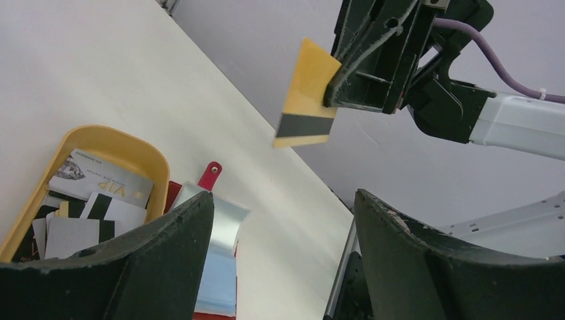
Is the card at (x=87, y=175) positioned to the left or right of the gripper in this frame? Left
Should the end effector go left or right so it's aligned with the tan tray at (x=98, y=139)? Left
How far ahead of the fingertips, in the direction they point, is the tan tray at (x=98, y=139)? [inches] About 5.2 inches
